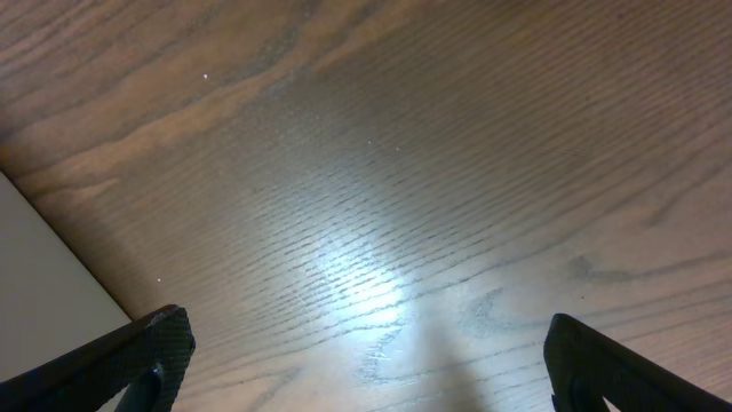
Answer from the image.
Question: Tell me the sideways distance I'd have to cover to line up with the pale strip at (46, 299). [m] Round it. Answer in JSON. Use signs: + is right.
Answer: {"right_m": -0.19}

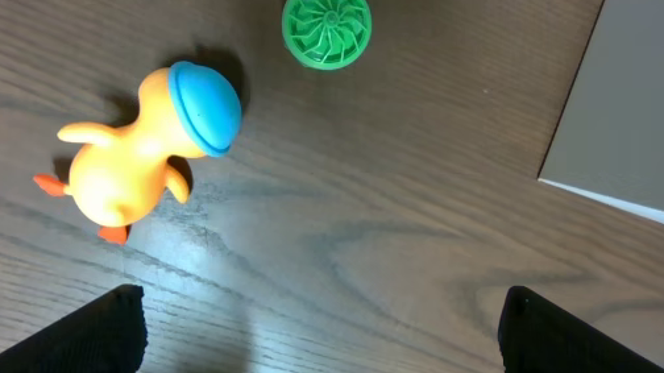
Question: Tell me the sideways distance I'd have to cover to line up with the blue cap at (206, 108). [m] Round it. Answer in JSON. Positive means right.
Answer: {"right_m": -0.06}

